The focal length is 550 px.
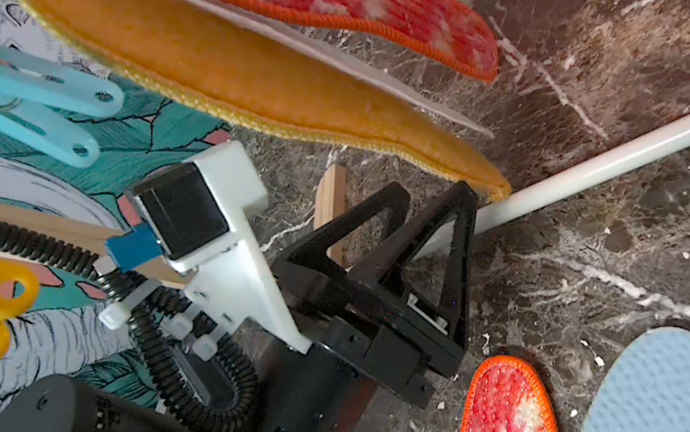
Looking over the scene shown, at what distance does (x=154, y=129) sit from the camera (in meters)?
0.808

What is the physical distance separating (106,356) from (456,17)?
601 mm

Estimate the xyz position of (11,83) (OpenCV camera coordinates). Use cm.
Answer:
(-8.8, -3.4, 18.0)

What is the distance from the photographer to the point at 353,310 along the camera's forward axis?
0.848 feet

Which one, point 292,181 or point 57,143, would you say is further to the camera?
point 292,181

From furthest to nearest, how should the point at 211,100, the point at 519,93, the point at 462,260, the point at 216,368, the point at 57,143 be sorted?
1. the point at 519,93
2. the point at 462,260
3. the point at 216,368
4. the point at 211,100
5. the point at 57,143

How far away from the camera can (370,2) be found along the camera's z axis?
306mm

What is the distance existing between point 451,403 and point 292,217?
290mm

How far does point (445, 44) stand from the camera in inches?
13.44

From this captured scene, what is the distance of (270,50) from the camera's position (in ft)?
0.814

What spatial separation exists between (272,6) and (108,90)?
10.1 cm

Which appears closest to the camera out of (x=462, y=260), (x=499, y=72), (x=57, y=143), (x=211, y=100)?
(x=57, y=143)

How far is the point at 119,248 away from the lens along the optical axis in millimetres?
244

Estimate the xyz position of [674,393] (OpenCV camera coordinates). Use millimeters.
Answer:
(149, 76, 219)

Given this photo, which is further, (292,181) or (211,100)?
(292,181)

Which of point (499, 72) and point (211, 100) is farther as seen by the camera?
point (499, 72)

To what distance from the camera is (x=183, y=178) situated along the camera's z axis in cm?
24.2

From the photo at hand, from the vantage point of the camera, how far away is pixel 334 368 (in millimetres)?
261

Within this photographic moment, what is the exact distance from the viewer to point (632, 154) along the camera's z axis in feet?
0.805

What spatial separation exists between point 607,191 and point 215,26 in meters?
0.205

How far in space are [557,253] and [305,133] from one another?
0.157 metres

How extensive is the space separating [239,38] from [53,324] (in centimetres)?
58.9

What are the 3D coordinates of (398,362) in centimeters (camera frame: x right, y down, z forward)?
(2.6, 6.2, 25.0)
